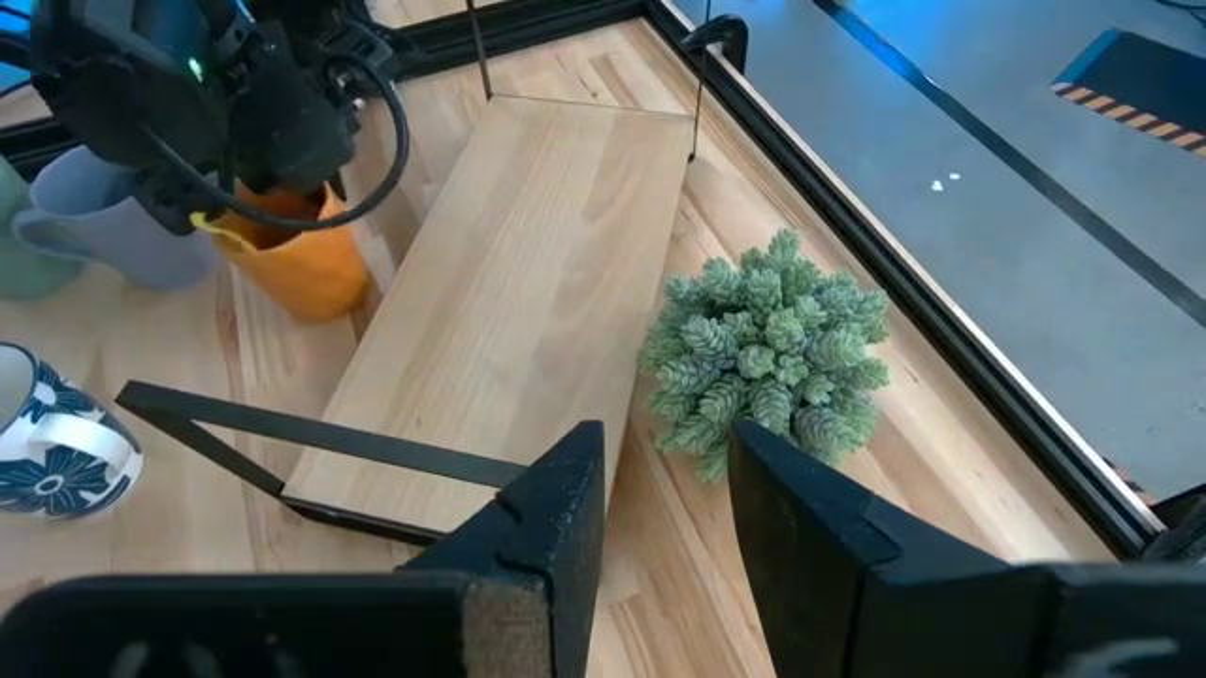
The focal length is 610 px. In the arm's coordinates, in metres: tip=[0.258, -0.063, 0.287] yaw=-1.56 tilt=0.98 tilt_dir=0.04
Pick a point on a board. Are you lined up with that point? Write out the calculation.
Board: pixel (496, 355)
Going straight down, the gripper lands at: (656, 671)
Error right in the picture ≈ -0.103 m
Error up in the picture ≈ 0.187 m
Picture right, in the arm's axes = (cos(yaw), sin(yaw)) = (cos(-1.56), sin(-1.56)) = (0.011, -1.000)
Picture up, in the arm's axes = (-sin(yaw), cos(yaw)) = (1.000, 0.011)
Move = error right × picture right + error up × picture up = -0.103 × (0.011, -1.000) + 0.187 × (1.000, 0.011) = (0.186, 0.105) m
Target = tip + move = (0.258, -0.063) + (0.186, 0.105) = (0.444, 0.042) m
Distance to move = √(0.186² + 0.105²) = 0.214 m
Lined up (within 0.02 m)? 0.214 ≥ 0.02, so no
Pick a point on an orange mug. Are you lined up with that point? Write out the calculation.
Orange mug: pixel (304, 264)
Going straight down, the gripper lands at: (656, 671)
Error right in the picture ≈ -0.242 m
Error up in the picture ≈ 0.247 m
Picture right, in the arm's axes = (cos(yaw), sin(yaw)) = (cos(-1.56), sin(-1.56)) = (0.011, -1.000)
Picture up, in the arm's axes = (-sin(yaw), cos(yaw)) = (1.000, 0.011)
Move = error right × picture right + error up × picture up = -0.242 × (0.011, -1.000) + 0.247 × (1.000, 0.011) = (0.244, 0.245) m
Target = tip + move = (0.258, -0.063) + (0.244, 0.245) = (0.502, 0.182) m
Distance to move = √(0.244² + 0.245²) = 0.346 m
Lined up (within 0.02 m)? 0.346 ≥ 0.02, so no
